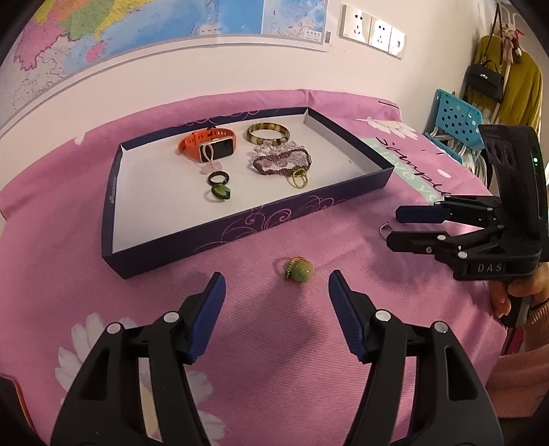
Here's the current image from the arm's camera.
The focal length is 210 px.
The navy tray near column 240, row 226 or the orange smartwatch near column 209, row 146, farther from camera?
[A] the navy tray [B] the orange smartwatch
[B]
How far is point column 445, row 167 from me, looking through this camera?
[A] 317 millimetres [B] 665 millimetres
[A]
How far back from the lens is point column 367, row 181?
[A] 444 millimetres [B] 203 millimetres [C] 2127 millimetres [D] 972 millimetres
[B]
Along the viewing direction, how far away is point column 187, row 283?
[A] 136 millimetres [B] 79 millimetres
[A]
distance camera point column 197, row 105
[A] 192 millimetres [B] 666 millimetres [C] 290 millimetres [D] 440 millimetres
[C]
